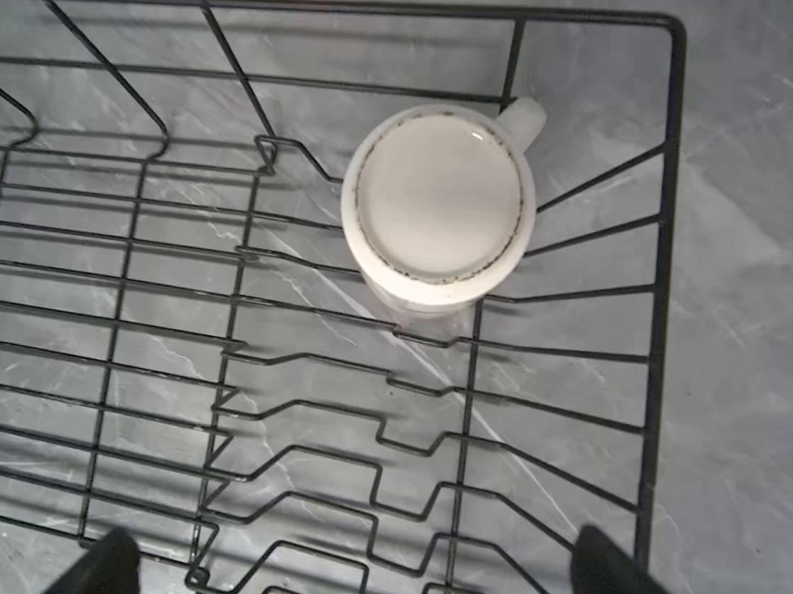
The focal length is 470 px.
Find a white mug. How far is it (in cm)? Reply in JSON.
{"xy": [438, 190], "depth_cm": 19.6}
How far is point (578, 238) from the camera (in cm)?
28.4
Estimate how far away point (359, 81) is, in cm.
32.0
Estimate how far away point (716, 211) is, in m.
0.281
